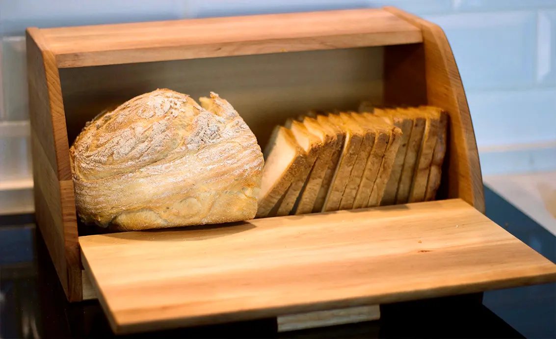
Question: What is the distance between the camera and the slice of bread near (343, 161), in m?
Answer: 1.070 metres

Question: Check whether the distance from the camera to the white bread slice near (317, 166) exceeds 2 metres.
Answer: no

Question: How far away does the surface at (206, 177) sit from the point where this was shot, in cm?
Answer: 100.7 centimetres

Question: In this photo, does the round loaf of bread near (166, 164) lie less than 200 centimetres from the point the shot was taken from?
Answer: yes

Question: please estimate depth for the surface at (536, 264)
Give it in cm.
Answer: 94.6 centimetres

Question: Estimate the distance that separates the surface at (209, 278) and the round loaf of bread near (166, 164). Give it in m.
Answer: 0.132 metres

